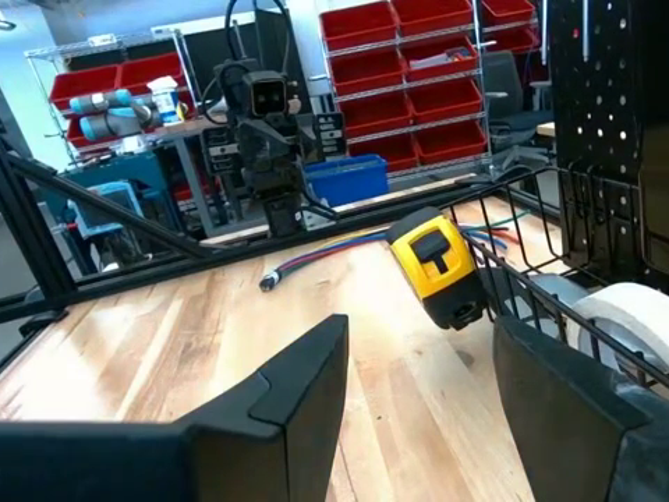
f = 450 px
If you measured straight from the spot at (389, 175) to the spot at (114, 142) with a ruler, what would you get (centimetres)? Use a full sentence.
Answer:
The estimated distance from the spot at (114, 142) to the spot at (389, 175) is 202.8 centimetres.
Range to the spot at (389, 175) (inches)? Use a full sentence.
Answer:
The camera is separated from the spot at (389, 175) by 146.4 inches.
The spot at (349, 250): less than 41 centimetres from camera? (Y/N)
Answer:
N.
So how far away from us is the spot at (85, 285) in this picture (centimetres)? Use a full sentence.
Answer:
From where the picture was taken, the spot at (85, 285) is about 77.4 centimetres away.
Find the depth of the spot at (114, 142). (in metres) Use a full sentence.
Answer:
The distance between the lens and the spot at (114, 142) is 2.476 metres.
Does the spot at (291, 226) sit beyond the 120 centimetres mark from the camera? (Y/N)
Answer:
N.
